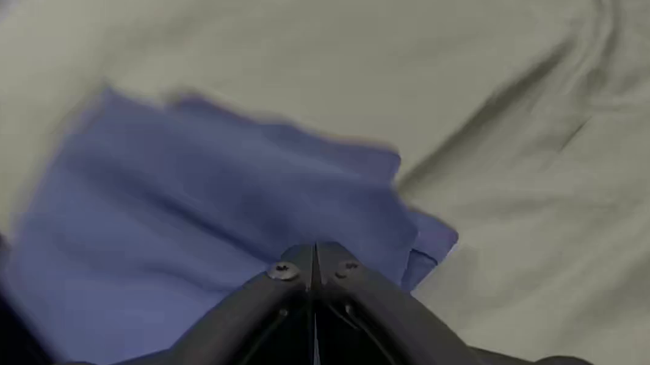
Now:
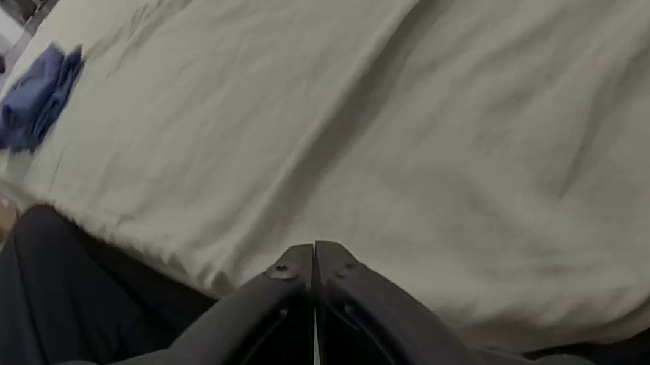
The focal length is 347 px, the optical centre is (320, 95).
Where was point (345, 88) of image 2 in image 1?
hidden
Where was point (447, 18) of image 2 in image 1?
[447, 186]
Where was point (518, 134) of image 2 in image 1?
hidden
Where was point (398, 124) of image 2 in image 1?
hidden
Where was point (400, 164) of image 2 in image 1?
hidden
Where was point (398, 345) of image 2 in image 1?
on the gripper
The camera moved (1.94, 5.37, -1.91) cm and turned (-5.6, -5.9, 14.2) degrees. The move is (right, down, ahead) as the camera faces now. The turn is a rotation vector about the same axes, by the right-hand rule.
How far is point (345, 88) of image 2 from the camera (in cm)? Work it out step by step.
Same point in image 1: hidden, so can't triangulate
Depth ≈ 18.5 cm
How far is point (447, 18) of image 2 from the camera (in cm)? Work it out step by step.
Same point in image 1: (447, 186)
Lens distortion: too large to triangulate
Depth ≈ 18.1 cm
